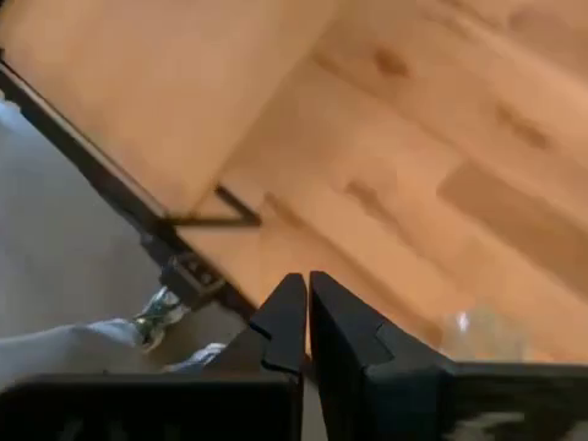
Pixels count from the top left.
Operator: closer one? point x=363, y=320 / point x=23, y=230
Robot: point x=363, y=320
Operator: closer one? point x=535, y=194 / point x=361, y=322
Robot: point x=361, y=322
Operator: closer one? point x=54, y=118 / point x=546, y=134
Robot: point x=54, y=118
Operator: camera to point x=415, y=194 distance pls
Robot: About 35.1 centimetres.
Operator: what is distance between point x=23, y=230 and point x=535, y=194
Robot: Roughly 169.3 centimetres in a straight line.
